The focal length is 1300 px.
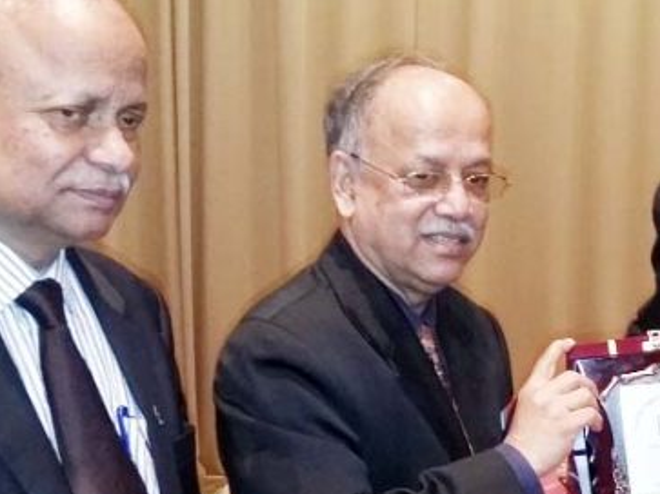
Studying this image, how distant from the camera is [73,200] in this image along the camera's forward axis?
1.38m

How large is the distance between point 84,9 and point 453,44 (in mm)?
3246

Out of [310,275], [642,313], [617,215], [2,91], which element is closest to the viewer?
[2,91]

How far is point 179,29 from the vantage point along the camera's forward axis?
4.45 meters

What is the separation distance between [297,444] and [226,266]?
10.3ft

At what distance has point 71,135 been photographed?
1.37 meters

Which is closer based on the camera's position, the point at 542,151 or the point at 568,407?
the point at 568,407

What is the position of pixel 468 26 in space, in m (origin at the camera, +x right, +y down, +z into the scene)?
(0.48, -0.75, 4.49)

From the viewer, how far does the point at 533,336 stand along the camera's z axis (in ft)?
14.9

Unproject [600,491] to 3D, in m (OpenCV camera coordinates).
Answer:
(0.33, 0.30, 1.54)

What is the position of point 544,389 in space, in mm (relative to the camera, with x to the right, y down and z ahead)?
(247, 164, 1483)

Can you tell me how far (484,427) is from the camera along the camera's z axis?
65.5 inches

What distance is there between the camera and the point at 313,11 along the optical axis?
4.53 meters

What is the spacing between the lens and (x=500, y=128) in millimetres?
4508

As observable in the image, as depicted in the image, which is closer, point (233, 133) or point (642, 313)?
point (642, 313)

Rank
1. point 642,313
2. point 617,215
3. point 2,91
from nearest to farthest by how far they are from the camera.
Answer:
point 2,91 → point 642,313 → point 617,215

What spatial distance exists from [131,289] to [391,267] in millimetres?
339

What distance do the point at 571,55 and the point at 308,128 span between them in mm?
935

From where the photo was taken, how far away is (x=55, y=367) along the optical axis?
4.54ft

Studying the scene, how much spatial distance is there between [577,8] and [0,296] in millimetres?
3388

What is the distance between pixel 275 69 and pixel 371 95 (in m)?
2.98

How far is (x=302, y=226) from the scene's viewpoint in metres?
4.53
